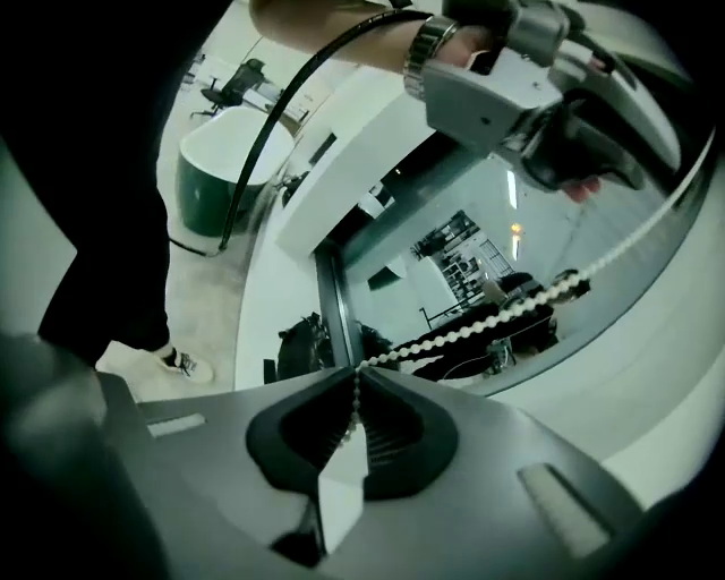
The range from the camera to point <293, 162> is 1608 millimetres.
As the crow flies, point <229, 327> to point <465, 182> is 1360 millimetres.
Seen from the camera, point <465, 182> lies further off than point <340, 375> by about 567 millimetres.
